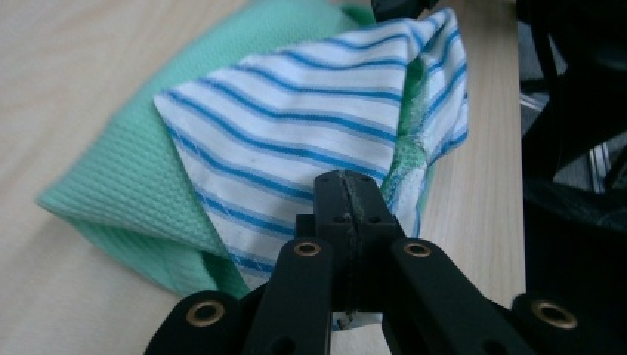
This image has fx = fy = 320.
I need the actual distance from the spot at column 407, row 224 to the spot at column 293, row 71, not the on-screen one. Tell me briefly.
=> That's roughly 76 mm.
please estimate depth for the spot at column 407, row 224
Tell me briefly.
=> Maybe 106 mm.
Give me the range from the camera to the spot at column 513, row 188. Tell me briefly.
=> Its depth is about 177 mm.
How far is the spot at column 513, row 188 located from the spot at column 306, row 241? Tell me briefly.
=> It's about 153 mm.
